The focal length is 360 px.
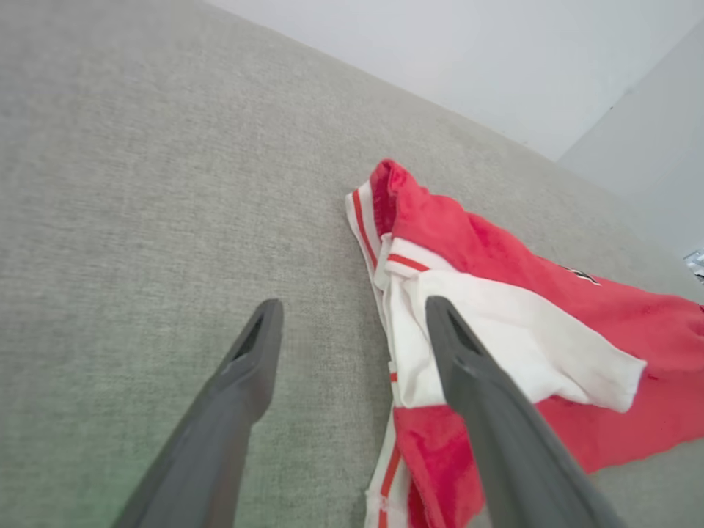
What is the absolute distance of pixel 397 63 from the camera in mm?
544

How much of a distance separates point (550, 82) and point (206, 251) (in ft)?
2.245

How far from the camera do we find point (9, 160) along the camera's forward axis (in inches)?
5.50

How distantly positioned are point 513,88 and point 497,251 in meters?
0.541

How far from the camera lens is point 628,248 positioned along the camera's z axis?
39.7 cm

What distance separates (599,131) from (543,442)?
84.8cm

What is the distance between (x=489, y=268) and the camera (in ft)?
0.624

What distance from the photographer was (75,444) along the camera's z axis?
0.106m

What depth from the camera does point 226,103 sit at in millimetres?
217

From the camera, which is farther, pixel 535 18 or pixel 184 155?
pixel 535 18

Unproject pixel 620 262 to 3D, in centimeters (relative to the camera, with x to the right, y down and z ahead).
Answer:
(27.2, -0.1, 35.5)

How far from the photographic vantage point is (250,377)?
0.078m

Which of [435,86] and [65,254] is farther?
[435,86]

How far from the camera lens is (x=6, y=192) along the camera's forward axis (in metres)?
0.133

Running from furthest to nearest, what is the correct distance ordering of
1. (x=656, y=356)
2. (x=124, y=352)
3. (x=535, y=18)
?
1. (x=535, y=18)
2. (x=656, y=356)
3. (x=124, y=352)

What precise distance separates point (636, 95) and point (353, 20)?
22.17 inches

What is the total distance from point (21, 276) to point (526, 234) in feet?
1.005

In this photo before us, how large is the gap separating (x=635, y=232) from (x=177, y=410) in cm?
54.3

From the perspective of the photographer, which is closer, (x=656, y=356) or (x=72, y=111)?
(x=72, y=111)

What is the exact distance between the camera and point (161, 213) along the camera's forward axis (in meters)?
0.156

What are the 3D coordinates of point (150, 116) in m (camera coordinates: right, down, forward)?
(-0.106, -0.077, 0.184)

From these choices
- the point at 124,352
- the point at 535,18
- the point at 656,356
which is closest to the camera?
the point at 124,352

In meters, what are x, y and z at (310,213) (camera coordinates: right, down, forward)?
(-0.022, -0.028, 0.193)
